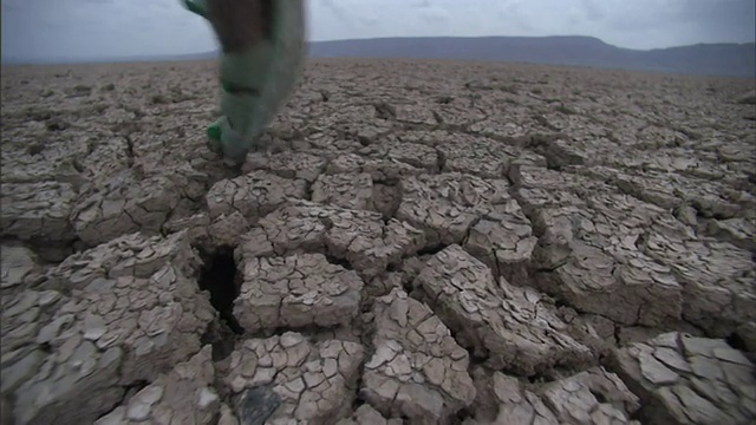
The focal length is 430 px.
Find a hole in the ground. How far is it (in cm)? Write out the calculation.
Location: (221, 283)
Edges: (215, 249), (235, 333)
Span in the image = √((235 − 215)² + (333 − 249)²) = 86 px
Actual span ≈ 13.0 cm
Distance from the camera = focal length × actual span / span in the image = 430 × 13.0 / 86 = 65.0 cm
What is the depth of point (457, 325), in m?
0.54
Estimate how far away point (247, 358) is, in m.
0.49
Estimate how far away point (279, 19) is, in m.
0.56
